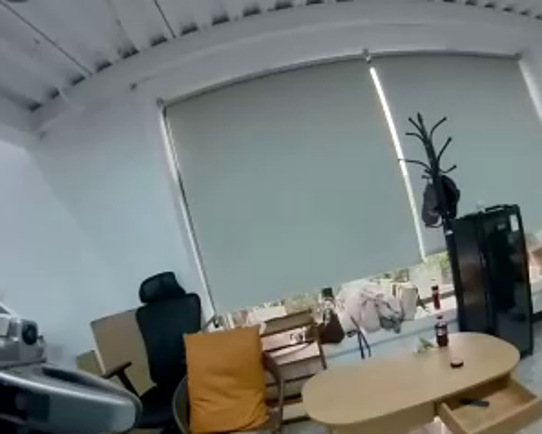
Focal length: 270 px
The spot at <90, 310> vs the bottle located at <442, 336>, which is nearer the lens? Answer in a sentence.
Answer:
The nearer to the camera, of the spot at <90, 310> and the bottle located at <442, 336>, is the bottle located at <442, 336>.
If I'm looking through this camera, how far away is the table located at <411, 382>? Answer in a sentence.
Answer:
From where the picture was taken, the table located at <411, 382> is about 0.89 metres away.
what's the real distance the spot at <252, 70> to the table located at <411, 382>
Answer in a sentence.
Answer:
The distance of the spot at <252, 70> from the table located at <411, 382> is about 2.42 metres.
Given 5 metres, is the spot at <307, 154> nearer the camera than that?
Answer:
Yes
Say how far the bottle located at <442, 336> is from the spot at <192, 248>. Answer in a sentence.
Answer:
The vector from the bottle located at <442, 336> to the spot at <192, 248> has a length of 1.79 metres.
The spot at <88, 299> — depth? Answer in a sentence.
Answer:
In this image, the depth of the spot at <88, 299> is roughly 1.93 metres.
